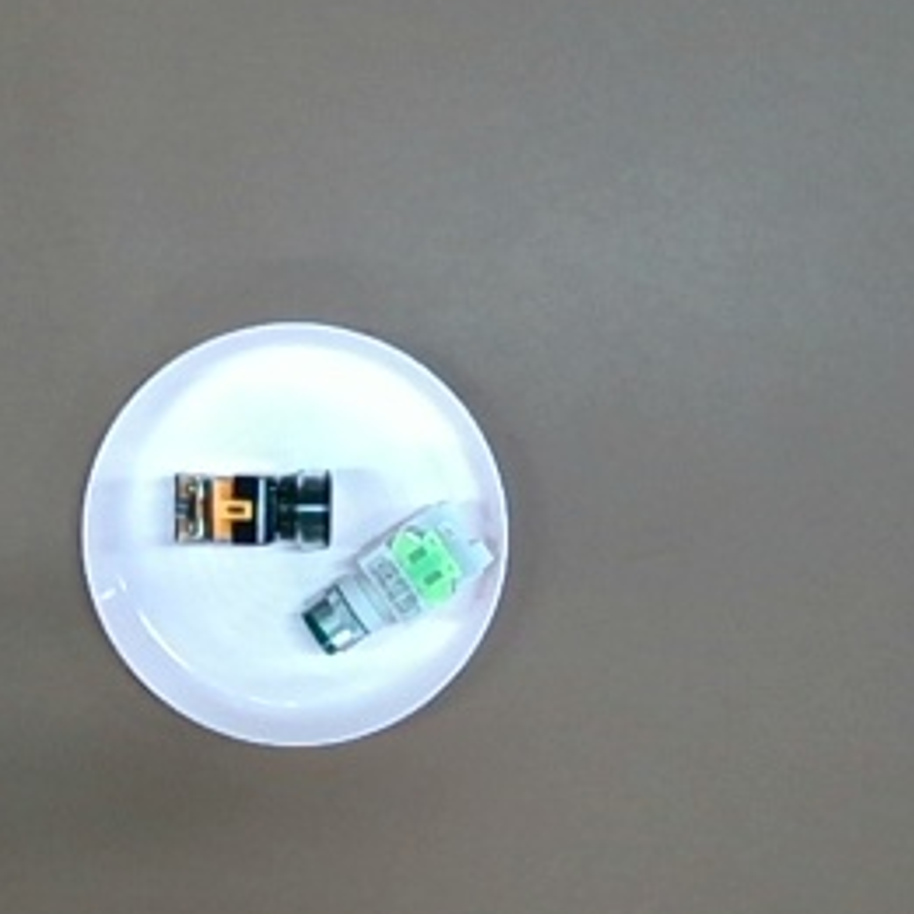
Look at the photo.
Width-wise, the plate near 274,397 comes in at 0.183 m.
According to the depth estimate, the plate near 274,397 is 0.590 m from the camera.
